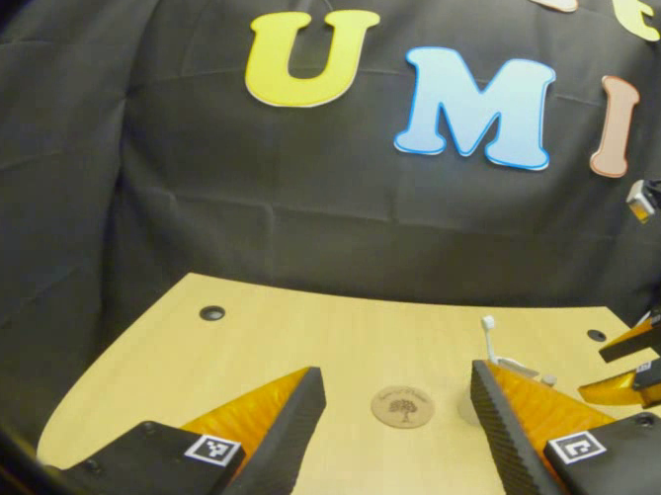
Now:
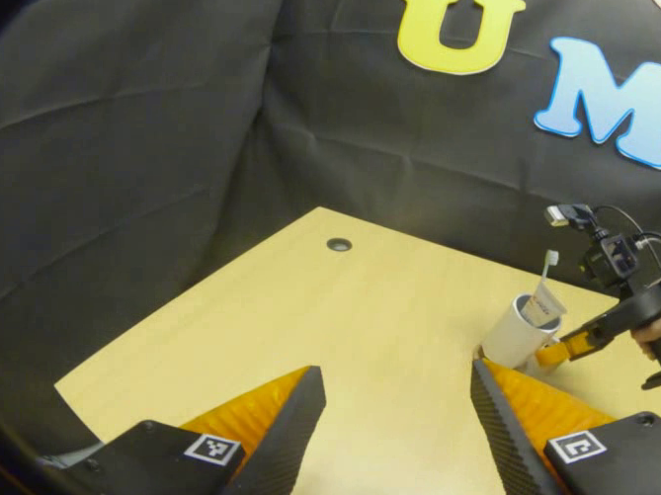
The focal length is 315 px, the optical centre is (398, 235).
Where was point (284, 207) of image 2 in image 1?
[156, 278]
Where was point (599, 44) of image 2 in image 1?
[458, 49]
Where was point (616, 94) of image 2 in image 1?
[479, 100]
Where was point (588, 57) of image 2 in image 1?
[447, 65]
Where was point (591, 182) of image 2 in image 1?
[464, 198]
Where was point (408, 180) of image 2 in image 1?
[272, 230]
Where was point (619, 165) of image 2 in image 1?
[492, 174]
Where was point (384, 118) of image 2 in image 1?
[237, 165]
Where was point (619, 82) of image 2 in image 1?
[481, 86]
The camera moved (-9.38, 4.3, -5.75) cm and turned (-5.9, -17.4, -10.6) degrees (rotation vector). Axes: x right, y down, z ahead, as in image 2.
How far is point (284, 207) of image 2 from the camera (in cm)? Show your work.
In image 1: (156, 278)
Lens distortion: too large to triangulate
Depth ≈ 107.4 cm
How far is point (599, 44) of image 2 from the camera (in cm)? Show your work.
In image 1: (458, 49)
Lens distortion: too large to triangulate
Depth ≈ 55.1 cm
